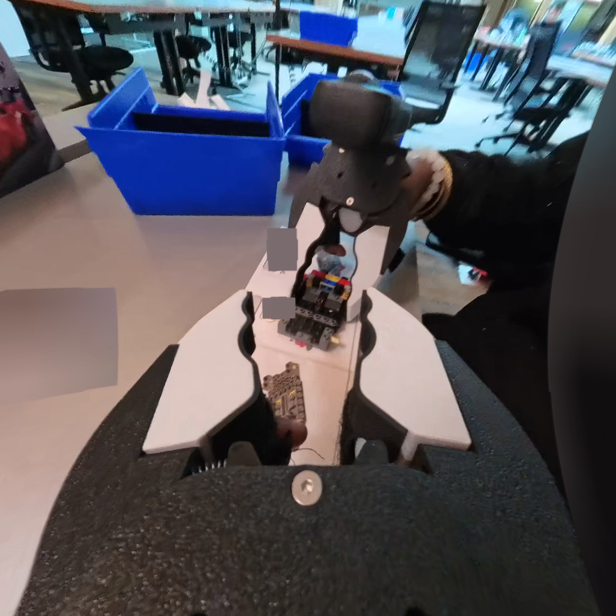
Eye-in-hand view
The camera depth at pixel (40, 535) is 141 mm.
Measured in 3D, the distance from pixel (340, 391) to pixel (40, 535) is 194 mm.
Pixel (225, 433) is at a depth of 65 mm.
Pixel (41, 430) appears at a camera distance of 174 mm.
